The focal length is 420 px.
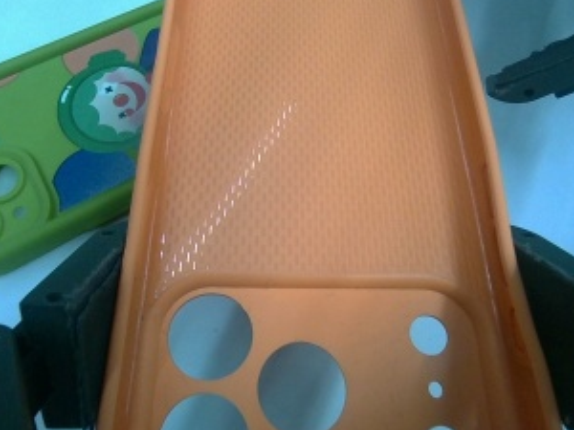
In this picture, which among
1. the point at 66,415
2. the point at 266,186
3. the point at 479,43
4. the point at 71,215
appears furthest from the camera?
the point at 479,43

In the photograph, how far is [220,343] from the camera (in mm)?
133

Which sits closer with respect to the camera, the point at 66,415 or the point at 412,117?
the point at 66,415

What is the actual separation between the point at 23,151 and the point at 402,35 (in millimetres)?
132

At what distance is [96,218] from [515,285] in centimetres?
12.9

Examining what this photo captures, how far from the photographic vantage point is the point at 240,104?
10.0 centimetres

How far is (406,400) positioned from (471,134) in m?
0.06

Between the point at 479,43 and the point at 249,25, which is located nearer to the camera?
the point at 249,25

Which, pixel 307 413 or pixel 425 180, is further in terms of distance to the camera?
pixel 307 413

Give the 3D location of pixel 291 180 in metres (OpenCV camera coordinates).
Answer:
(0.001, -0.008, 0.093)

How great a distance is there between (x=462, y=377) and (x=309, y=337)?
0.092ft

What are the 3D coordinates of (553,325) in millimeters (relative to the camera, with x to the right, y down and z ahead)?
(43, 18, 69)

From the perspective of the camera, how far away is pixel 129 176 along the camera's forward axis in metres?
0.15

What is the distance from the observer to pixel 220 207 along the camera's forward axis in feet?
0.29

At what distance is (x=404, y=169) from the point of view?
9.6cm

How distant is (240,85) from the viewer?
102 millimetres

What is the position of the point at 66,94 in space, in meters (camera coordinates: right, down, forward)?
(-0.085, -0.046, 0.155)

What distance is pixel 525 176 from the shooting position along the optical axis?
17.4 cm

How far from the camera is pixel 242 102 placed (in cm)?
10.0

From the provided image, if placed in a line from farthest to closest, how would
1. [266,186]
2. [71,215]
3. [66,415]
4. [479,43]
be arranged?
1. [479,43]
2. [71,215]
3. [266,186]
4. [66,415]

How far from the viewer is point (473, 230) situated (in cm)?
8.8

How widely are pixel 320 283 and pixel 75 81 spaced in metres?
0.13

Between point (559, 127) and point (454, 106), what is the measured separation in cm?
11.1
